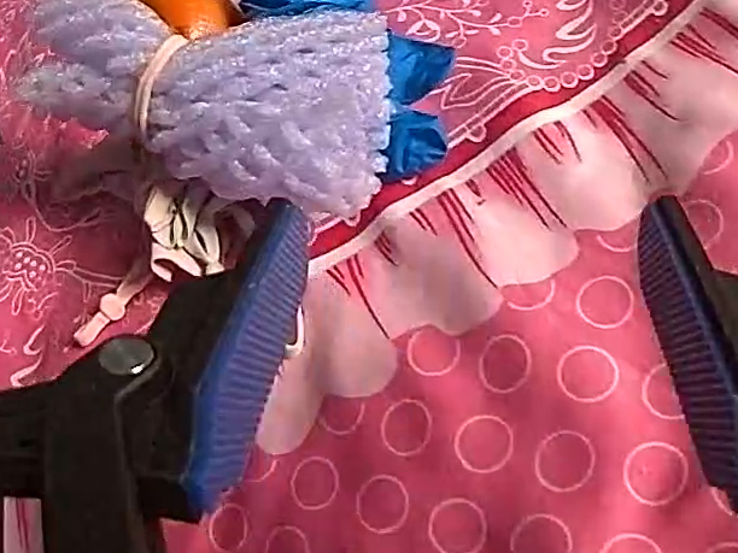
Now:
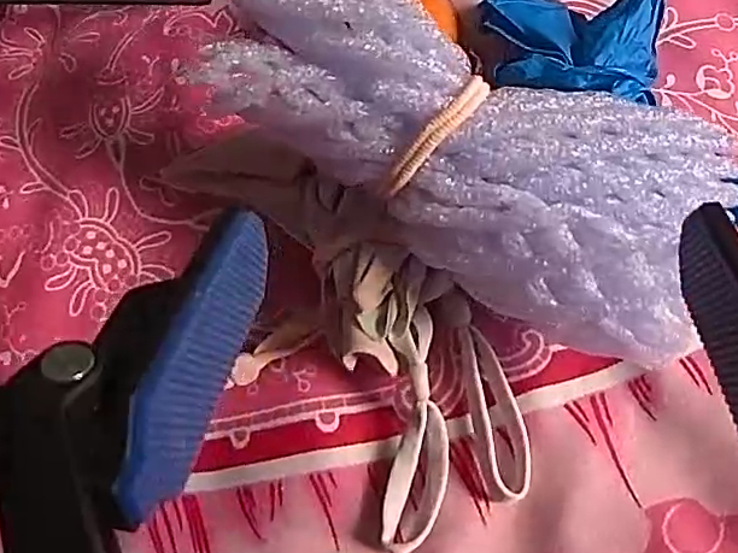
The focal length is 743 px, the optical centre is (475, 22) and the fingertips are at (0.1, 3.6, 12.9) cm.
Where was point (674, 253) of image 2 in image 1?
[319, 115]
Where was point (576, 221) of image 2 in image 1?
[242, 111]
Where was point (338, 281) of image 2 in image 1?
[143, 214]
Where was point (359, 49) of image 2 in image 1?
[97, 43]
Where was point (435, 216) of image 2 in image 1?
[164, 139]
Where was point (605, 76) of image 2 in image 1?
[303, 7]
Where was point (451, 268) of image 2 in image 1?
[190, 174]
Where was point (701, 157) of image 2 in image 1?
[351, 40]
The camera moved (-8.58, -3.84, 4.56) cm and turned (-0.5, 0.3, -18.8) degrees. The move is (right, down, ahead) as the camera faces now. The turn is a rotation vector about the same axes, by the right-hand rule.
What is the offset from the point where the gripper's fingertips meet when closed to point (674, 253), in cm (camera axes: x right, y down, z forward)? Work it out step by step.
In image 1: (319, 115)
Lens distortion: large, but it has little effect on this depth
Without the rotation = (319, 115) rotated by (0.5, -0.3, 18.8) degrees = (295, 53)
Parallax in x = 295 - 674 = -379 px
Pixels from centre = 295 - 475 = -180 px
Depth = (focal length * move right - pixels from centre * move ahead) / parallax = (743 * (-8.58) - (-180) * 4.56) / (-379) = (-6374.94 - (-820.8)) / (-379) = -5554.14 / (-379) = 14.7 cm
Right of the camera ~ 4.2 cm
Down from the camera ~ 4.8 cm
Offset = (right, down, depth) - fingertips = (4.2, 4.8, 14.7) - (0.1, 3.6, 12.9) = (4.1, 1.2, 1.8) cm
Would closing now pinch that exact spot? maybe
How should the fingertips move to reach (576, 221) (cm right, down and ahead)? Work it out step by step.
In image 1: (242, 111)
Lens distortion: small
Without the rotation = (242, 111) rotated by (0.5, -0.3, 18.8) degrees = (223, 24)
Parallax in x = 223 - 576 = -353 px
Pixels from centre = 223 - 475 = -252 px
Depth = (focal length * move right - pixels from centre * move ahead) / parallax = (743 * (-8.58) - (-252) * 4.56) / (-353) = (-6374.94 - (-1149.12)) / (-353) = -5225.82 / (-353) = 14.8 cm
Right of the camera ~ 2.1 cm
Down from the camera ~ 4.1 cm
Offset = (right, down, depth) - fingertips = (2.1, 4.1, 14.8) - (0.1, 3.6, 12.9) = (2.0, 0.5, 1.9) cm
Would closing now pinch that exact spot? no
